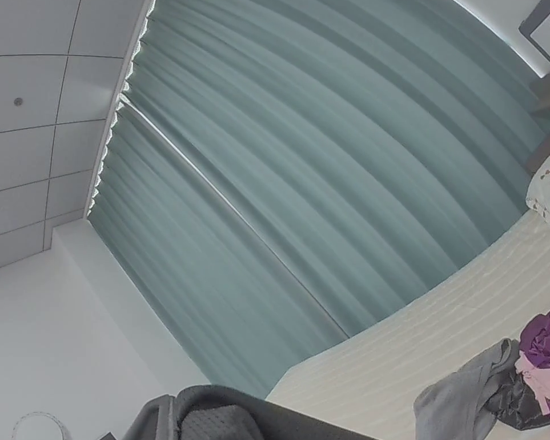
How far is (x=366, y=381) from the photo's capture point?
0.993m

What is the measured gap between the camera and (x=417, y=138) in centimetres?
145.8

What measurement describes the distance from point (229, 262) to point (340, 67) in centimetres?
147.8

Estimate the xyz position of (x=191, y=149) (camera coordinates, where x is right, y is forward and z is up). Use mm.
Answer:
(-588, 2082, 523)

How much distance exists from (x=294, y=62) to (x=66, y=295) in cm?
305.9

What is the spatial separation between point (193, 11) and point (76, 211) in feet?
8.048

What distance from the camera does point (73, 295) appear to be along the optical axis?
262.7 cm

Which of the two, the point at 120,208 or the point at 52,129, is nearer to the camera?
the point at 52,129

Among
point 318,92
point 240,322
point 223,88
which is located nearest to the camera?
point 318,92

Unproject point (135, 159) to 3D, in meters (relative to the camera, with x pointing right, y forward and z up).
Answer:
(-1.189, 2.382, 0.556)

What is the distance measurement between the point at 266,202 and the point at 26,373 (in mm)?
2680

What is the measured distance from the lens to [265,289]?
6.916 ft

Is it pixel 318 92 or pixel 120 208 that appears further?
pixel 120 208

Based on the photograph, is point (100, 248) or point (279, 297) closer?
point (279, 297)

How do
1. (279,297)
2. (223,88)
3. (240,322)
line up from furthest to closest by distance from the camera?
(240,322) → (279,297) → (223,88)

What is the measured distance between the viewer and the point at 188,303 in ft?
8.387

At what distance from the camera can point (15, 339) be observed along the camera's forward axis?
6.457 feet

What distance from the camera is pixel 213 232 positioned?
2199 millimetres

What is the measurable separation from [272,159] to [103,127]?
1698 mm

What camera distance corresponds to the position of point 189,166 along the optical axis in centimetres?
213.8

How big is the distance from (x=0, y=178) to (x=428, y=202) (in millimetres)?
2969

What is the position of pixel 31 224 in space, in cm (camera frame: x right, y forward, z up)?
(-246.3, 235.0, 0.4)

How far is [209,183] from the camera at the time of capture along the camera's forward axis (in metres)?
2.088
